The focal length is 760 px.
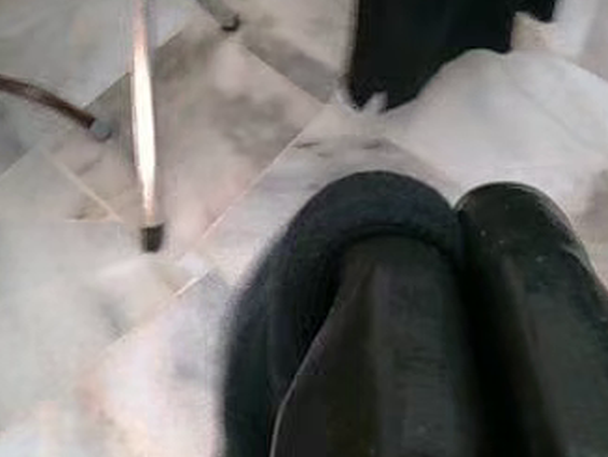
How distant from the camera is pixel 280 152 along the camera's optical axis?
1.030 m

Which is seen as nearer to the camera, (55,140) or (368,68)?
(368,68)

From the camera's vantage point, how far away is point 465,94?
108.0 centimetres

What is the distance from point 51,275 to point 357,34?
1.532 ft

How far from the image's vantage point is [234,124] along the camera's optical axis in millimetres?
1071

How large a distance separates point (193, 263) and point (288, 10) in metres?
0.503

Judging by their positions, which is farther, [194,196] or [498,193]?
[194,196]

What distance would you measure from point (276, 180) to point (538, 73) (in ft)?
1.384

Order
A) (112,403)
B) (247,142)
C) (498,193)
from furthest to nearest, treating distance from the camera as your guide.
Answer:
(247,142)
(112,403)
(498,193)

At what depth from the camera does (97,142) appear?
106.5 cm

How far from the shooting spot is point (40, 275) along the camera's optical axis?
933 mm

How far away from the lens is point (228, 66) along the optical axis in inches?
45.16

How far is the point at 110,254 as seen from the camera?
0.943 meters

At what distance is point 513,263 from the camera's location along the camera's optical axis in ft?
0.248

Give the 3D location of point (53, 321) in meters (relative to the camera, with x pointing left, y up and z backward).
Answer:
(0.293, -0.110, -0.890)

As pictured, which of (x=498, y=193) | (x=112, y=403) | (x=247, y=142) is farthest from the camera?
(x=247, y=142)

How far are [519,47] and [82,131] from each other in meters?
0.655

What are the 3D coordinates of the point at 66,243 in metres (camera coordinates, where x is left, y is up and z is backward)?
(0.299, -0.020, -0.960)

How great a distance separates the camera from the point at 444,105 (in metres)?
1.066

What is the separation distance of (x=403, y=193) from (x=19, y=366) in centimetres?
85.4

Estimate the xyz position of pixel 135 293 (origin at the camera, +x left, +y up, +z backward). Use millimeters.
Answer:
(201, -79, -906)

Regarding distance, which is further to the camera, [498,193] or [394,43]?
[394,43]
